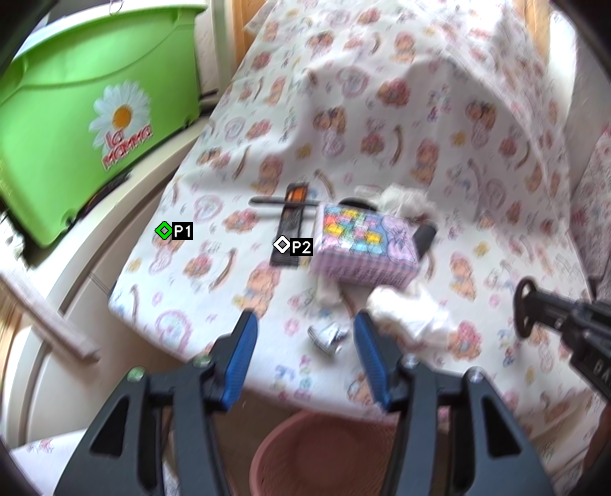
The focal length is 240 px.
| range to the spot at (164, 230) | 20.2 centimeters |
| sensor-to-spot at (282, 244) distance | 18.7 centimeters |
